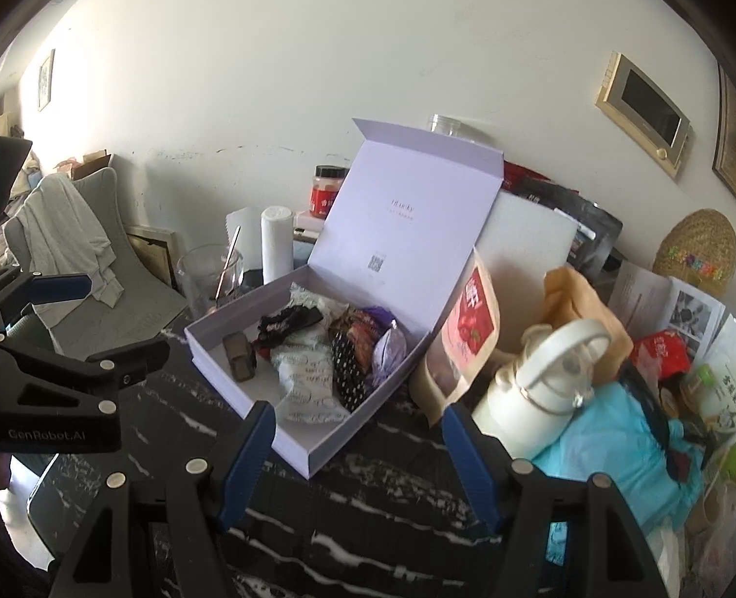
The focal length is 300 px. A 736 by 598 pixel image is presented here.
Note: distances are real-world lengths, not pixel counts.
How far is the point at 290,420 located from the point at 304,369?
0.201 ft

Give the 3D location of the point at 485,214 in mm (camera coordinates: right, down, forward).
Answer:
(148, -109, 348)

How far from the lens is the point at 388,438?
12.14 inches

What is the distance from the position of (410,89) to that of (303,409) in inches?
21.95

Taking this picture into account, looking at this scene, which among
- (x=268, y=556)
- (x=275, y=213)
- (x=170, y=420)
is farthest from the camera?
(x=275, y=213)

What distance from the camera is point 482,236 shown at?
13.84 inches

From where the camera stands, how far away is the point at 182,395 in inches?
11.88

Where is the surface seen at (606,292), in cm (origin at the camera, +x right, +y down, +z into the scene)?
(39.2, -2.2, 37.7)

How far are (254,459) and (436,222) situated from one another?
355 mm

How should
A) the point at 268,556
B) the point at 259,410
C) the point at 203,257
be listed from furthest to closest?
the point at 203,257
the point at 268,556
the point at 259,410

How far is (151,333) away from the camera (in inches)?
27.85

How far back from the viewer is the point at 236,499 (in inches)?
2.48

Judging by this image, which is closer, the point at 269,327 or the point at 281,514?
the point at 281,514

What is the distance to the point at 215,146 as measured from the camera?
0.63 metres

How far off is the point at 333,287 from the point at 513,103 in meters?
0.47

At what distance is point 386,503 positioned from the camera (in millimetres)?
246

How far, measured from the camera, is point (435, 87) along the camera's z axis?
44.4cm

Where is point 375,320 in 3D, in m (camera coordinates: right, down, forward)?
(0.011, 0.030, 0.409)

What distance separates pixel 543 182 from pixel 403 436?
415mm

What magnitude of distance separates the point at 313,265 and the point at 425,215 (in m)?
0.19

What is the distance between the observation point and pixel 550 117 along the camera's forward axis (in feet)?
1.31

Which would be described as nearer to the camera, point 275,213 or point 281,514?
point 281,514

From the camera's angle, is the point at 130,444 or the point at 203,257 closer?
the point at 130,444
